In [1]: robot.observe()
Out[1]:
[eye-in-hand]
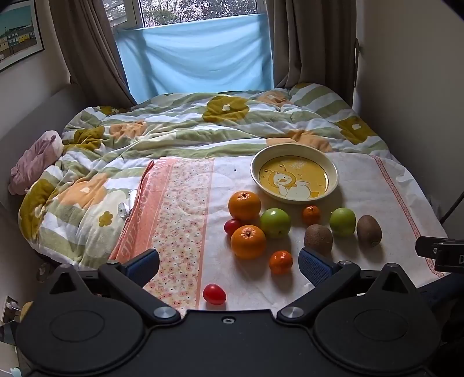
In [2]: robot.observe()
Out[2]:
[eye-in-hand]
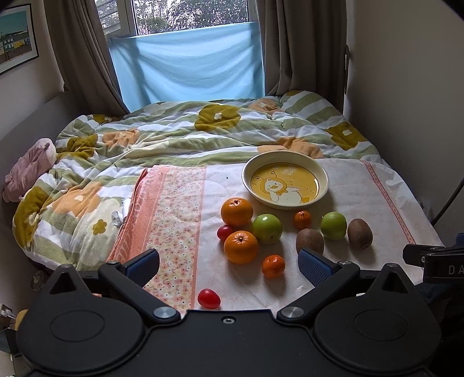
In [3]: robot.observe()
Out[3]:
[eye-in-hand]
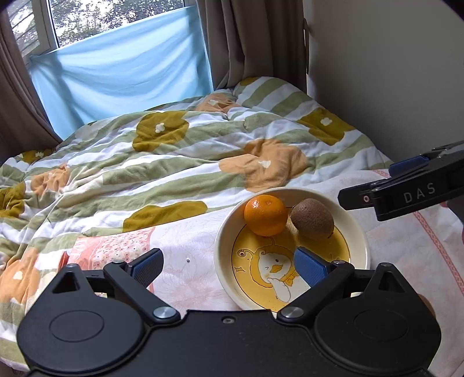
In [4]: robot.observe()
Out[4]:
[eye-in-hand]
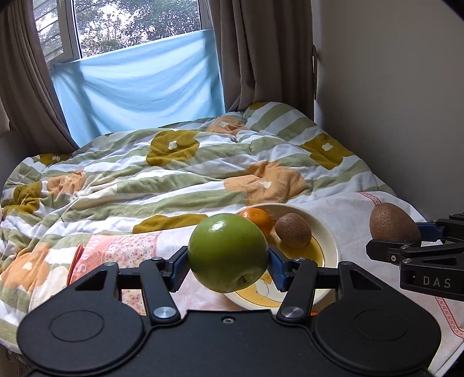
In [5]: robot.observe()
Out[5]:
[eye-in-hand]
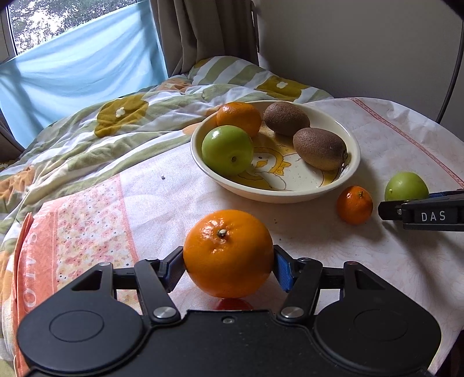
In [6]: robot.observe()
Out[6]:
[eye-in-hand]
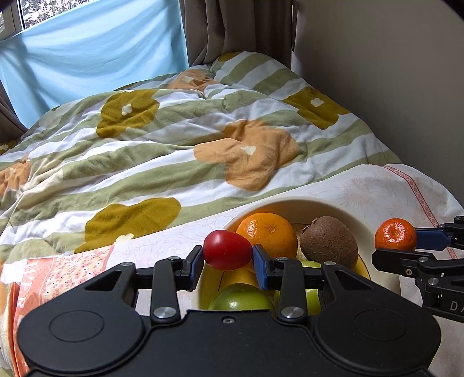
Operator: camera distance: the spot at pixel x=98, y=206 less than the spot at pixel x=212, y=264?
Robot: no
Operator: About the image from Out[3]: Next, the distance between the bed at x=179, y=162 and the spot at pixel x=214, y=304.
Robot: 572 mm
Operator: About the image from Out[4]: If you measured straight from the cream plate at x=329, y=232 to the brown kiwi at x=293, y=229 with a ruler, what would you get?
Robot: 64 mm
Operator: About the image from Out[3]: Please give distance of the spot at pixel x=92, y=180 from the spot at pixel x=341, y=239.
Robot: 810 mm
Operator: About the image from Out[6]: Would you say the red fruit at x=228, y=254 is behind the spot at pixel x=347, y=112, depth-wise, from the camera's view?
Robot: no
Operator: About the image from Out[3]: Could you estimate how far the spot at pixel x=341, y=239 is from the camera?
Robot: 277 mm
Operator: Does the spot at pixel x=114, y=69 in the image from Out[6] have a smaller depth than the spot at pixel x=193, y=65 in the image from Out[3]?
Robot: yes
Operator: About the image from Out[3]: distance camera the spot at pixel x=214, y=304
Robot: 247 mm
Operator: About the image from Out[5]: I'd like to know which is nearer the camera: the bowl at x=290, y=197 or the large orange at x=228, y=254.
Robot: the large orange
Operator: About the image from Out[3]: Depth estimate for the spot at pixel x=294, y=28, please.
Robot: 962 mm
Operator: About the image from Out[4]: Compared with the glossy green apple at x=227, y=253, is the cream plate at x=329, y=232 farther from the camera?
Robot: yes
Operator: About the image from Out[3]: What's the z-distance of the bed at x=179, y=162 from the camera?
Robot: 732 mm
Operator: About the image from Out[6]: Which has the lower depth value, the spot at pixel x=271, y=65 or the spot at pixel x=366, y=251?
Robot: the spot at pixel x=366, y=251
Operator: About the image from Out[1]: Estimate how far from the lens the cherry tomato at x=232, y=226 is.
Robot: 387 mm
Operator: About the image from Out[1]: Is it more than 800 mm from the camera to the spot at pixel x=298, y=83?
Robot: yes
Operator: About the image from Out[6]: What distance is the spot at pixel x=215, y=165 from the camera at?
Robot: 529 mm
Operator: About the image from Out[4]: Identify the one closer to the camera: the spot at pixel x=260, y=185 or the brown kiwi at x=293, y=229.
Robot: the brown kiwi at x=293, y=229
